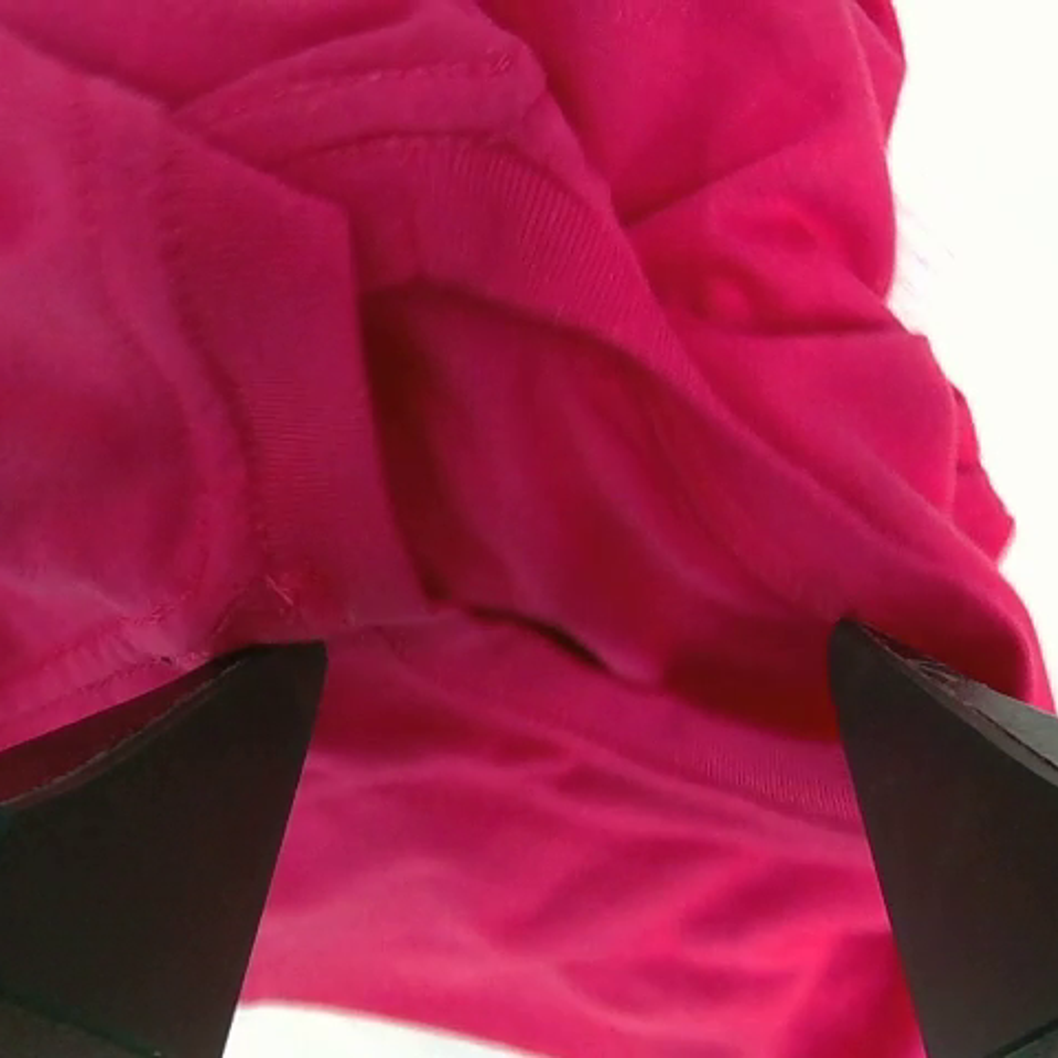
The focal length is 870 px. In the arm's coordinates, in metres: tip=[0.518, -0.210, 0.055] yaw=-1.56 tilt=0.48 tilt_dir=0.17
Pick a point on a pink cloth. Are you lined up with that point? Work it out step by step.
Pink cloth: pixel (450, 340)
Going straight down, the gripper lands at: (570, 642)
Offset right in the image ~ -0.014 m
Offset up in the image ~ 0.054 m
Image right, in the arm's axes = (cos(yaw), sin(yaw)) = (cos(-1.56), sin(-1.56)) = (0.011, -1.000)
Image up, in the arm's axes = (-sin(yaw), cos(yaw)) = (1.000, 0.011)
Move = offset right * image right + offset up * image up = -0.014 * (0.011, -1.000) + 0.054 * (1.000, 0.011) = (0.054, 0.015) m
New position = tip + move = (0.518, -0.210) + (0.054, 0.015) = (0.572, -0.195) m
Length of the move = sqrt(0.054**2 + 0.015**2) = 0.056 m
Lined up (within 0.02 m)? 0.056 >= 0.02, so no
